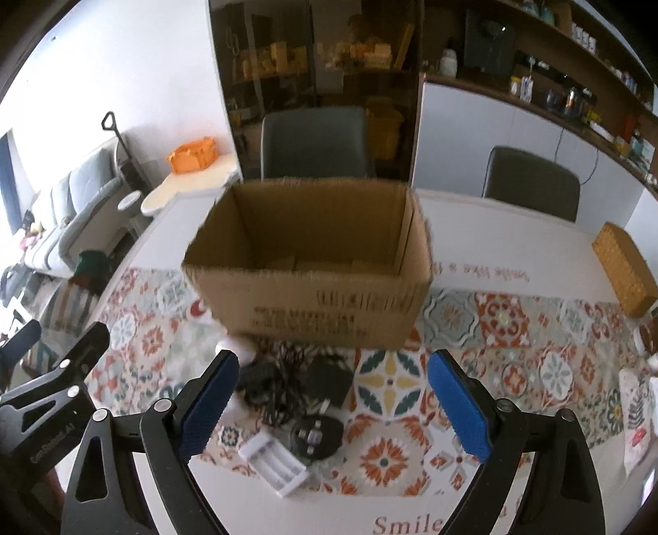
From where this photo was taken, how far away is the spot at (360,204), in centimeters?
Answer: 30.6
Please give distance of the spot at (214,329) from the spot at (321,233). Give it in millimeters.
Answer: 212
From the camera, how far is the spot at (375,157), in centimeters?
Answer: 110.5
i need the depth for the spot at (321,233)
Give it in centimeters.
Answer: 35.0
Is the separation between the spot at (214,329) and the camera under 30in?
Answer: yes
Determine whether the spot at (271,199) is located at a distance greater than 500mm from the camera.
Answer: no
